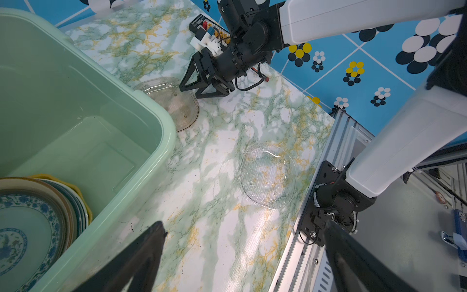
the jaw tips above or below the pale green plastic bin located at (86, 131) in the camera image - below
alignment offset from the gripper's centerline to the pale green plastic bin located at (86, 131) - 315 mm left and 53 mm down
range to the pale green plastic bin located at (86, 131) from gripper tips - 400 mm
